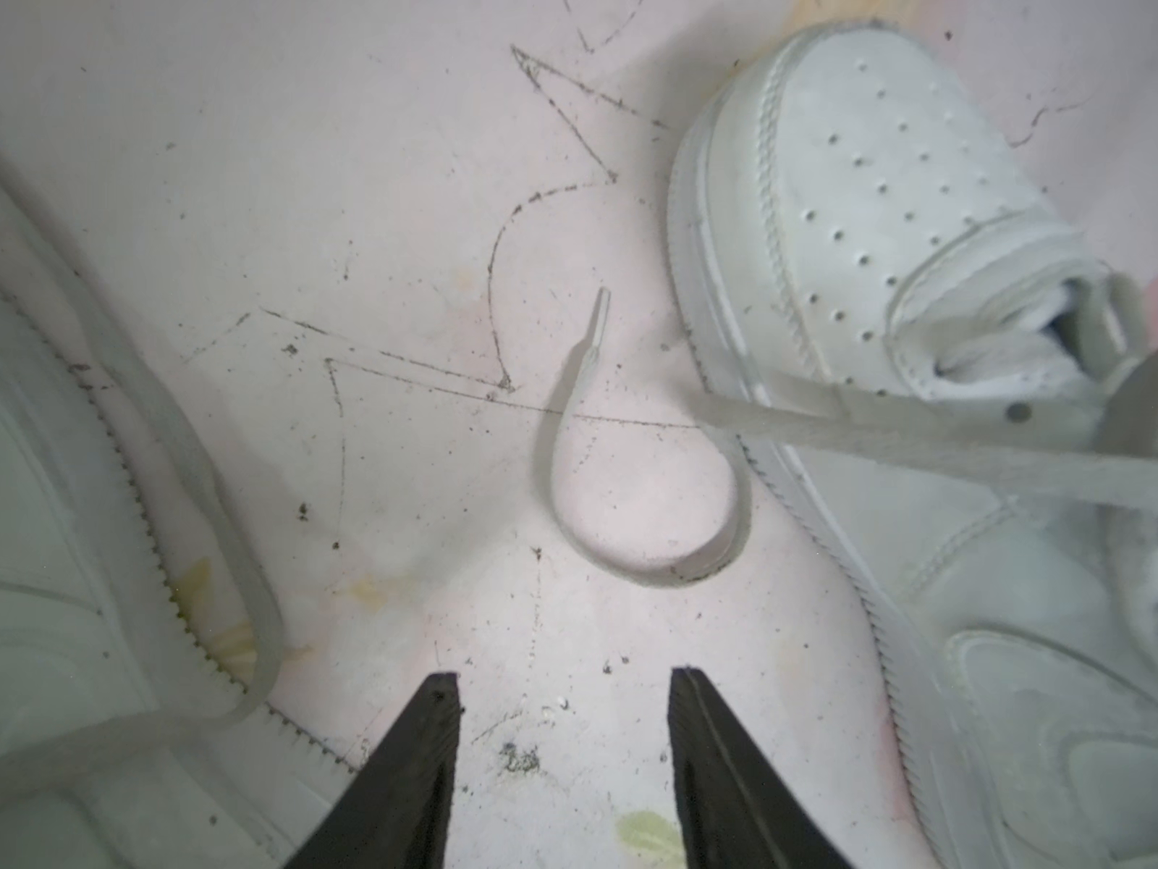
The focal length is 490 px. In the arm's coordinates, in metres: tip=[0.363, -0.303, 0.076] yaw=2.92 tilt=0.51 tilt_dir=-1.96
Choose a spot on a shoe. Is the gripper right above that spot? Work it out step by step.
Shoe: pixel (942, 396)
Spot straight below the gripper: (546, 595)
Gap right in the picture: about 0.077 m
Gap up in the picture: about 0.055 m
Picture right, in the arm's axes = (cos(yaw), sin(yaw)) = (cos(2.92), sin(2.92)) = (-0.976, 0.220)
Picture up, in the arm's axes = (-sin(yaw), cos(yaw)) = (-0.220, -0.976)
Move = gap right * picture right + gap up * picture up = 0.077 * (-0.976, 0.220) + 0.055 * (-0.220, -0.976) = (-0.087, -0.037) m
Goal = tip + move = (0.363, -0.303) + (-0.087, -0.037) = (0.276, -0.340) m
Length of the move = sqrt((-0.087)^2 + (-0.037)^2) = 0.095 m
Lined up (within 0.02 m)? 0.095 >= 0.02, so no
